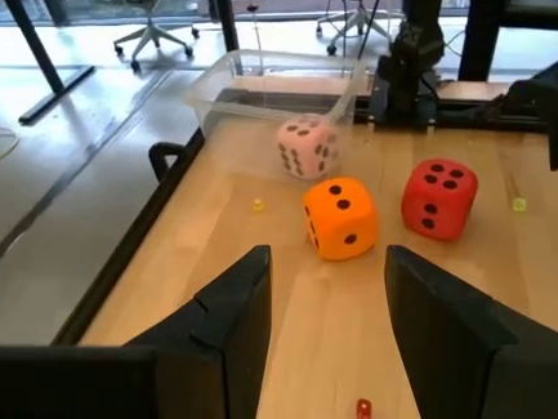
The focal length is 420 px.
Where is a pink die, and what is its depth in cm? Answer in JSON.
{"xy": [306, 134], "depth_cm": 59.2}
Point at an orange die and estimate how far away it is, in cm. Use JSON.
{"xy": [340, 212], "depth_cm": 51.6}
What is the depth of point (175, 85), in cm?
289.1
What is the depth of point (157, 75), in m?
3.034
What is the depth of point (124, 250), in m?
0.584
